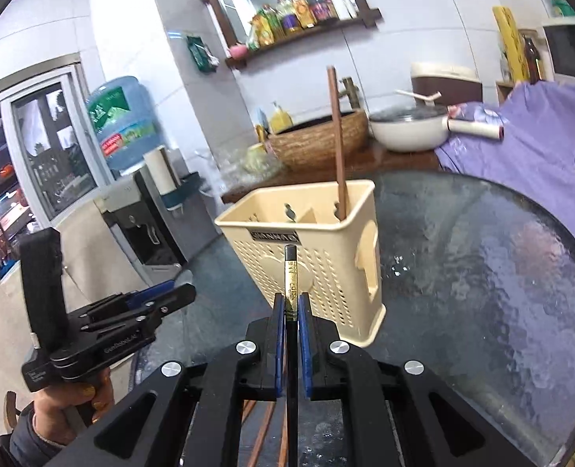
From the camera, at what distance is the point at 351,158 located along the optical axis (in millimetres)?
787

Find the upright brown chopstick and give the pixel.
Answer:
(338, 148)

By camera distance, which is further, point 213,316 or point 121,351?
point 213,316

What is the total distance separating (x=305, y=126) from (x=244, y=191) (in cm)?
41.6

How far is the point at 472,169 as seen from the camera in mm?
517

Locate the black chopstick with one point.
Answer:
(290, 298)

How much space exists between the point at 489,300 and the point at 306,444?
0.249 metres

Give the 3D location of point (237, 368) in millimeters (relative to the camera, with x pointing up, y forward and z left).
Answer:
(-42, 66, 16)

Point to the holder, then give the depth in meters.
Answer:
(329, 270), 0.181 meters

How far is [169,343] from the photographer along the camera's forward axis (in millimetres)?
326

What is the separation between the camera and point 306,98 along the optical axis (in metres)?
1.035

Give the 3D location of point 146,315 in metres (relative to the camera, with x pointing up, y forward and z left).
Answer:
(-0.060, 0.151, 0.104)

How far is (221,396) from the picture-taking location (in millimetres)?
53

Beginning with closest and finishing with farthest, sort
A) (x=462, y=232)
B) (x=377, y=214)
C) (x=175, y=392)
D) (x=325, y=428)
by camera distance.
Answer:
(x=175, y=392), (x=325, y=428), (x=462, y=232), (x=377, y=214)

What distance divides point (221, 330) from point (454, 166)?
70.1 cm

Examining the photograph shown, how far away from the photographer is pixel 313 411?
0.186 metres

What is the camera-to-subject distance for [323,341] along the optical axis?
8.5cm

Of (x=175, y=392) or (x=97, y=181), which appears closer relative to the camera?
(x=175, y=392)

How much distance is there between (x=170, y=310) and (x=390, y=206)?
0.430 metres

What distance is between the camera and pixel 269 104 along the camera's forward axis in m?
1.105
